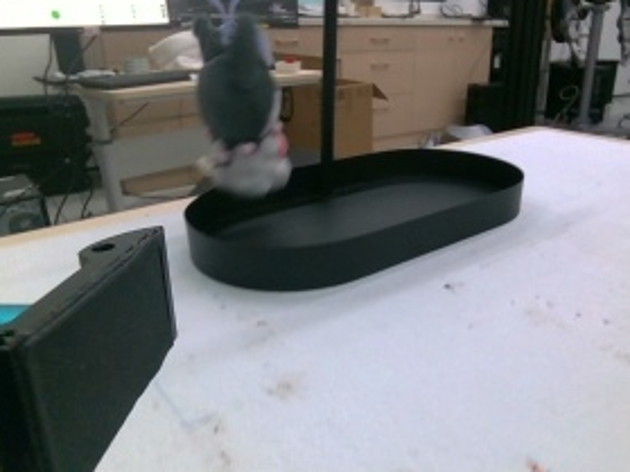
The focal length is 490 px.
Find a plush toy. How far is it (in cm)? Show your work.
Location: (245, 163)
Edges: (241, 16), (244, 195)
Size in pixels = √((244 - 241)² + (195 - 16)²) = 179 px
Actual size ≈ 12.7 cm
Depth = focal length · actual size / size in pixels = 490 · 12.7 / 179 = 34.8 cm
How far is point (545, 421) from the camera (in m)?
0.20
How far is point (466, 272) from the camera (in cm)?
32.0
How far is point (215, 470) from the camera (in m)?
0.18
